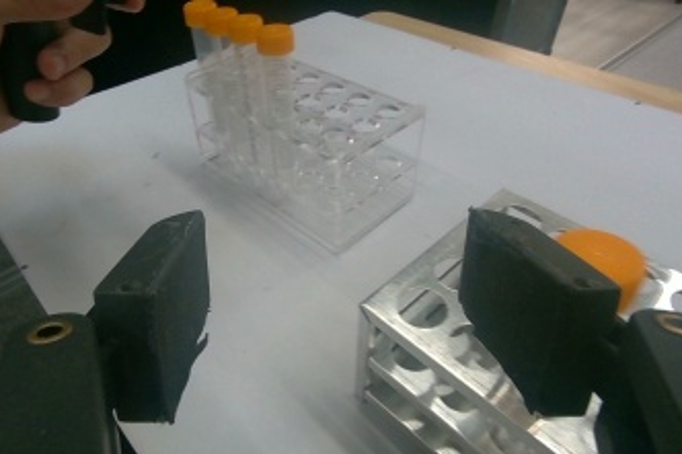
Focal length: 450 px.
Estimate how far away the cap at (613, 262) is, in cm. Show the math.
Real size ~ 1.8 cm
Edges: (585, 230), (638, 290)
Size in pixels = sqrt((638 - 585)**2 + (290 - 230)**2) = 80 px
Distance = focal length * real size / size in pixels = 450 * 1.8 / 80 = 10.1 cm
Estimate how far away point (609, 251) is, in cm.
10.3
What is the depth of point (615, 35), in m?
2.32
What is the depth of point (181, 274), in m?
0.09
